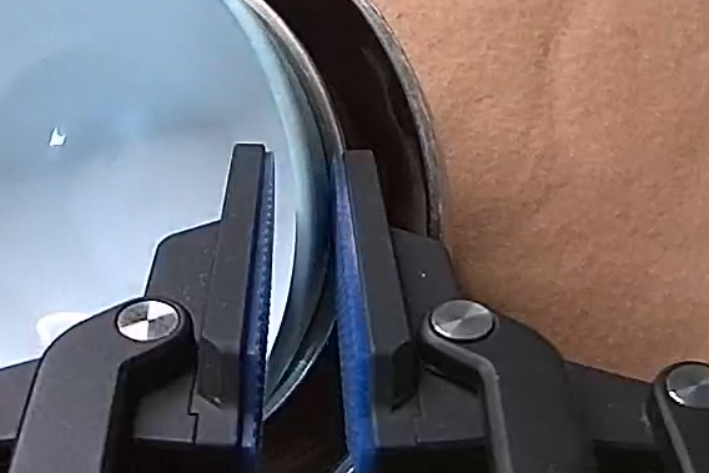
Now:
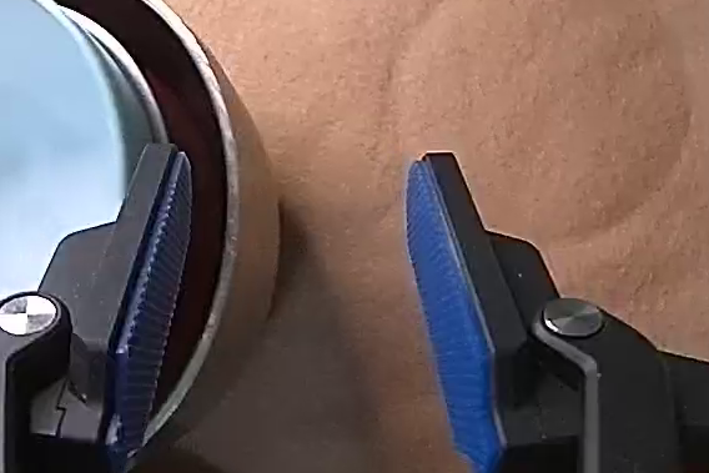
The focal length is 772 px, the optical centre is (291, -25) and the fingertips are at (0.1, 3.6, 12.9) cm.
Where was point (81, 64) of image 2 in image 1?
[234, 30]
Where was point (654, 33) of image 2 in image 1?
out of view
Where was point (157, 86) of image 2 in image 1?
[319, 60]
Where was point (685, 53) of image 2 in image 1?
out of view
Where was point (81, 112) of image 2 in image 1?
[213, 84]
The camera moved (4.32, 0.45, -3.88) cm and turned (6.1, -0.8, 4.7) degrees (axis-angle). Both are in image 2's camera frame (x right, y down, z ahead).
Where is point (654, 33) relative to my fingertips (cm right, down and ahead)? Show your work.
Same point in image 1: out of view, so can't triangulate
Depth: about 20.8 cm
Right of the camera: about 10.6 cm
Down from the camera: about 1.7 cm
Offset = (right, down, depth) - fingertips = (10.6, 1.7, 20.8) - (0.1, 3.6, 12.9) = (10.5, -1.9, 7.9) cm
Would closing now pinch that exact spot? no
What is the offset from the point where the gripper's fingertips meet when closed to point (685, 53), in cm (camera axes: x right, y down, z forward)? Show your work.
Same point in image 1: out of view, so can't triangulate
Depth: about 20.2 cm
Right of the camera: about 11.4 cm
Down from the camera: about 2.2 cm
Offset = (right, down, depth) - fingertips = (11.4, 2.2, 20.2) - (0.1, 3.6, 12.9) = (11.3, -1.4, 7.3) cm
Would closing now pinch that exact spot? no
